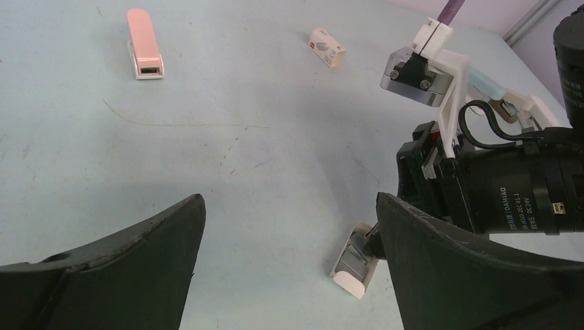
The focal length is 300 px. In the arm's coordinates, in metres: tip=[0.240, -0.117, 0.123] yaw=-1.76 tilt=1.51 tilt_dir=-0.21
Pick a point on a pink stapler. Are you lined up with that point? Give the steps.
Pink stapler: at (142, 46)
Where the gripper would land if lowered straight down: (244, 268)
Error right in the picture ≈ -0.129 m
Error up in the picture ≈ 0.193 m
Picture right, in the arm's axes = (cos(yaw), sin(yaw)) = (cos(-1.76), sin(-1.76)) = (-0.188, -0.982)
Picture up, in the arm's axes = (-sin(yaw), cos(yaw)) = (0.982, -0.188)
Move = error right × picture right + error up × picture up = -0.129 × (-0.188, -0.982) + 0.193 × (0.982, -0.188) = (0.214, 0.090) m
New position = tip + move = (0.240, -0.117) + (0.214, 0.090) = (0.454, -0.027) m
Distance to move = √(0.214² + 0.090²) = 0.232 m
Lined up (within 0.02 m)? 0.232 ≥ 0.02, so no
